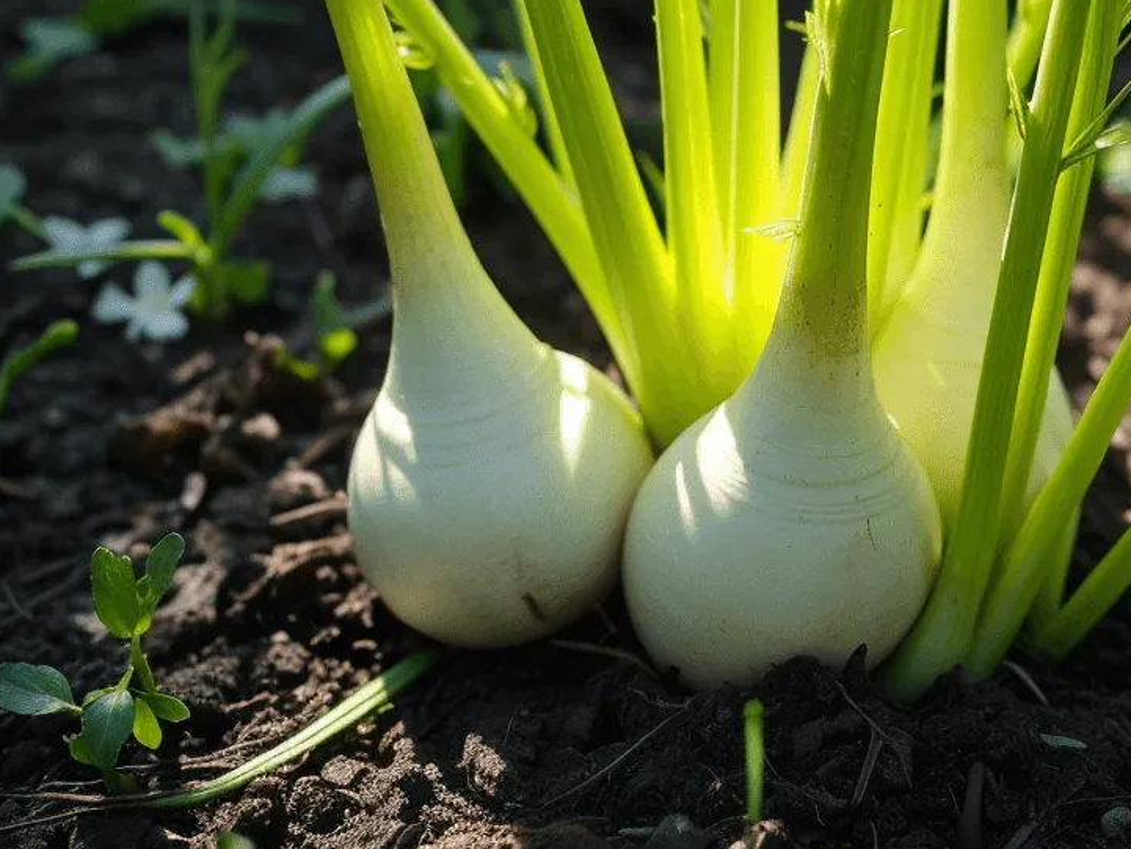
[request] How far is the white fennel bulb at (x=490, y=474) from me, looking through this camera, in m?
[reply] 0.683 m
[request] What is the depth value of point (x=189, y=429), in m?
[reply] 0.842 m
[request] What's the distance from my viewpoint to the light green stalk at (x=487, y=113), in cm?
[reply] 71.8 cm
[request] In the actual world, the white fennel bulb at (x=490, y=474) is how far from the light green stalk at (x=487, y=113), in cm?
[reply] 10.7 cm
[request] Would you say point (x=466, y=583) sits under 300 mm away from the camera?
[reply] No
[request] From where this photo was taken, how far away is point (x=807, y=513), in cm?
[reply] 65.6 cm
